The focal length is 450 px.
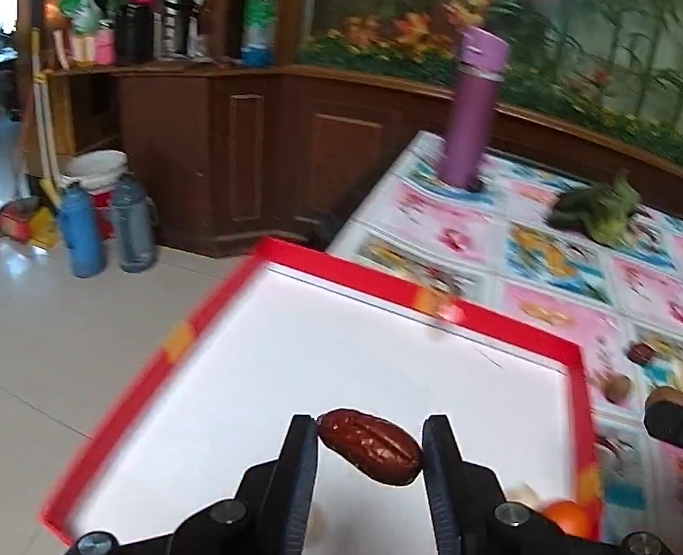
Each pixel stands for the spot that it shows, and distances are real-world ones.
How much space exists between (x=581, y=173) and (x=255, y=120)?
3.629ft

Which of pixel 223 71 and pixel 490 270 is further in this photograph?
pixel 223 71

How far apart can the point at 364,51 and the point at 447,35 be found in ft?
0.91

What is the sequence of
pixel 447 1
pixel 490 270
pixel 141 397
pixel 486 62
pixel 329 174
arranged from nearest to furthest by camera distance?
pixel 141 397 → pixel 490 270 → pixel 486 62 → pixel 447 1 → pixel 329 174

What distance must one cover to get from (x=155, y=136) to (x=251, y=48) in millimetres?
471

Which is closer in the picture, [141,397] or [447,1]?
[141,397]

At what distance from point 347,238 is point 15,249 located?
1943 mm

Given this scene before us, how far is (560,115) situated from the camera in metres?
1.27

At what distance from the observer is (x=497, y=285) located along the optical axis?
0.41 metres

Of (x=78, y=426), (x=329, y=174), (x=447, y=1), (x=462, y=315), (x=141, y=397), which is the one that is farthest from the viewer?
(x=329, y=174)

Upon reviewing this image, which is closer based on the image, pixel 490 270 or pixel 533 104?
pixel 490 270

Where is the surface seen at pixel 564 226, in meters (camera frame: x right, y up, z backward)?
(0.292, 0.072, -0.534)

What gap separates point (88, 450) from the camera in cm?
18.1

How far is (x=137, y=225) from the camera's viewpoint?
1.50 metres

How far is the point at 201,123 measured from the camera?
1400 mm

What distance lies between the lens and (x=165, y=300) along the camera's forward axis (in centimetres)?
147.0

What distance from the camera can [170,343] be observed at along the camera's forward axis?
0.802ft

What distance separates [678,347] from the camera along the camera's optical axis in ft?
1.18

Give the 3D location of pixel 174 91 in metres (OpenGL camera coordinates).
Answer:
(-0.572, 0.641, -1.358)

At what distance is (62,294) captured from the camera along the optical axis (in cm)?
143.6

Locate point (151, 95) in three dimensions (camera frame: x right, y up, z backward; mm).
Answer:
(-676, 655, -1390)

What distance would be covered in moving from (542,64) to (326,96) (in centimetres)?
72.2

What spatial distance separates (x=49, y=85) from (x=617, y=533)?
217.8 cm
